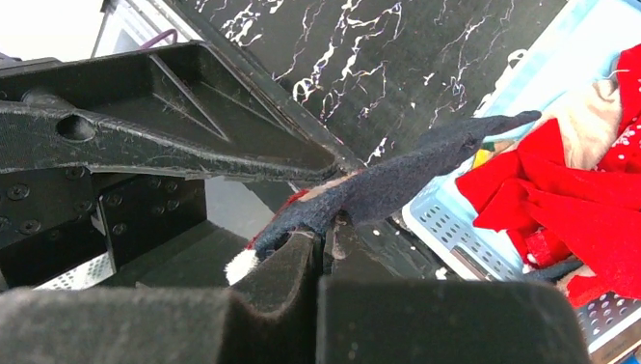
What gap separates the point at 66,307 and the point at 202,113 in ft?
0.39

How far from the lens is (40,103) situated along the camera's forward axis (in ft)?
0.41

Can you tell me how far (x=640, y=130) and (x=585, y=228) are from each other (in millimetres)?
97

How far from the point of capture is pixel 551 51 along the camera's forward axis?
14.92 inches

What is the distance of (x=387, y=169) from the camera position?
0.15 m

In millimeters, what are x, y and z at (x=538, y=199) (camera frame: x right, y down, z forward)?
(190, 15, 351)

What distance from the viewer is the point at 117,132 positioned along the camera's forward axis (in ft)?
0.42

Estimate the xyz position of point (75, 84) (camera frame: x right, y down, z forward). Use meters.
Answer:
(-0.079, -0.031, 0.138)

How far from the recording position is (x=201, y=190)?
0.21 meters

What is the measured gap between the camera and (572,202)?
0.33m

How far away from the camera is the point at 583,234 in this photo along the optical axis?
32.9 cm

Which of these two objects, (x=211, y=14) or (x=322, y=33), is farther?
(x=211, y=14)

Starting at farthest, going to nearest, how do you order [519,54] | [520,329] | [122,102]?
1. [519,54]
2. [122,102]
3. [520,329]

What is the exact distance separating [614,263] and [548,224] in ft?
0.18

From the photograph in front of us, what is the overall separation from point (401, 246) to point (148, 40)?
52.5 cm

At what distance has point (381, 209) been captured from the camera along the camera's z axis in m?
0.16

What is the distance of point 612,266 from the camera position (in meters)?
0.32

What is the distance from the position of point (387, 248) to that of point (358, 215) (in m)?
0.40

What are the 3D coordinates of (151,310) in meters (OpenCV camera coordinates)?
(-0.013, 0.010, 0.033)

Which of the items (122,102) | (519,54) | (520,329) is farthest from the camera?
(519,54)

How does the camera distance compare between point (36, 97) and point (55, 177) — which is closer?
point (36, 97)

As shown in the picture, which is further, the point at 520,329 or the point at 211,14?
the point at 211,14

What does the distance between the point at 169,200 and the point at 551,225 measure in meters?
0.31
